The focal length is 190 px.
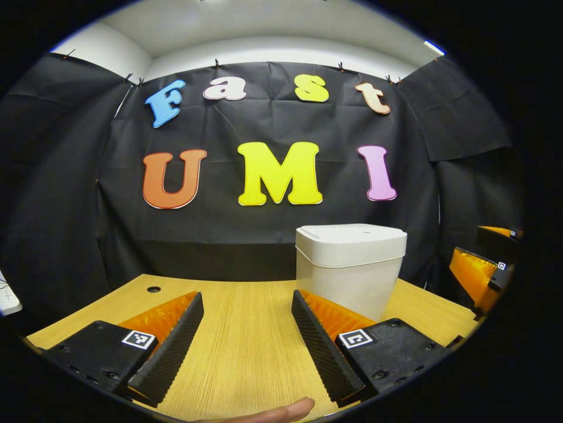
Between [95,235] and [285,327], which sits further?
[95,235]

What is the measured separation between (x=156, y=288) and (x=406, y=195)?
3.669 ft

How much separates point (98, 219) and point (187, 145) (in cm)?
60.4

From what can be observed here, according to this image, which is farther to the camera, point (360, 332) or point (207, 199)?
point (207, 199)

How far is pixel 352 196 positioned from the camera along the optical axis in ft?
2.674

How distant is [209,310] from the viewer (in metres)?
0.409

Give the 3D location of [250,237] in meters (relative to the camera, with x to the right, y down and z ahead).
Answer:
(-0.123, 0.117, 0.741)

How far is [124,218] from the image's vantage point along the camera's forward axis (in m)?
0.637

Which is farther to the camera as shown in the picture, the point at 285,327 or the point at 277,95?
the point at 277,95

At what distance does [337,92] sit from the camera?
2.798ft

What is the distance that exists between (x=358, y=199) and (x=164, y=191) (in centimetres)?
86.6

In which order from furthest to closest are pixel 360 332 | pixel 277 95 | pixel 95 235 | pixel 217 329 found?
1. pixel 277 95
2. pixel 95 235
3. pixel 217 329
4. pixel 360 332

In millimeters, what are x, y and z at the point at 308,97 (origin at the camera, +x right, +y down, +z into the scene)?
(164, -663, 805)

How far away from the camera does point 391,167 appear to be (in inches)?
30.97

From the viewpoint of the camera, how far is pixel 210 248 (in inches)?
26.27

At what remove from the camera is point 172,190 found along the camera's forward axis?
2.324 ft

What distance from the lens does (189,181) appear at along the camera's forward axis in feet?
2.358

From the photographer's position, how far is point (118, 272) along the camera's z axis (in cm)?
60.4

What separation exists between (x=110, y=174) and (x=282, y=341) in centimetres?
104.9

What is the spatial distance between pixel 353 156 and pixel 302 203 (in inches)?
14.54

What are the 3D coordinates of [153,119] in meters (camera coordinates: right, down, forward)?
(-0.636, -0.554, 0.693)

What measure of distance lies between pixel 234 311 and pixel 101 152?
3.505ft

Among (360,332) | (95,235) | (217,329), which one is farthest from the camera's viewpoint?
(95,235)
